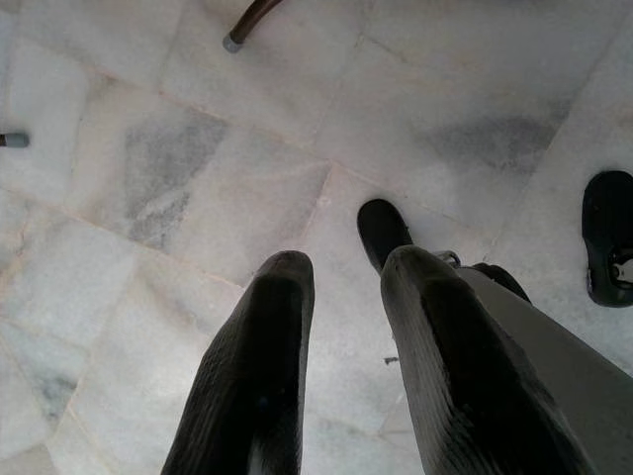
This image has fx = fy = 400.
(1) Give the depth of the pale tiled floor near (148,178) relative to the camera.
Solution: It's roughly 698 mm from the lens.
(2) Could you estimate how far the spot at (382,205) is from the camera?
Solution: 643 mm from the camera.
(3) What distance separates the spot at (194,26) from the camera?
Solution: I'd estimate 655 mm.
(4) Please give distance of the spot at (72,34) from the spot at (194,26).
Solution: 221 mm
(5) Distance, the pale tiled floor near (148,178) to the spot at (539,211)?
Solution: 640 mm or so.
